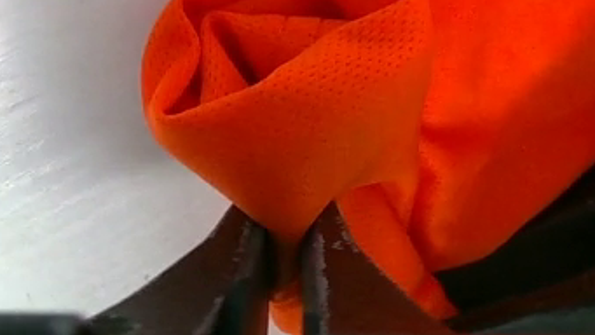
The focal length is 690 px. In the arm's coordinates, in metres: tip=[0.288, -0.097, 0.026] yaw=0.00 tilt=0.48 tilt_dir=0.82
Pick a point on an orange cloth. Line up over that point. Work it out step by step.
Orange cloth: at (421, 51)
Spot straight below the gripper: (270, 157)
Offset right in the picture ~ 0.023 m
Offset up in the picture ~ 0.037 m
Picture right, in the arm's axes = (cos(yaw), sin(yaw)) = (cos(0.00), sin(0.00)) = (1.000, 0.000)
Picture up, in the arm's axes = (-sin(yaw), cos(yaw)) = (0.000, 1.000)
Move = offset right * picture right + offset up * picture up = 0.023 * (1.000, 0.000) + 0.037 * (0.000, 1.000) = (0.023, 0.037) m
Target = tip + move = (0.288, -0.097) + (0.023, 0.037) = (0.311, -0.060) m
Distance to move = sqrt(0.023**2 + 0.037**2) = 0.044 m
Lined up to begin with (within 0.02 m)? 0.044 >= 0.02, so no
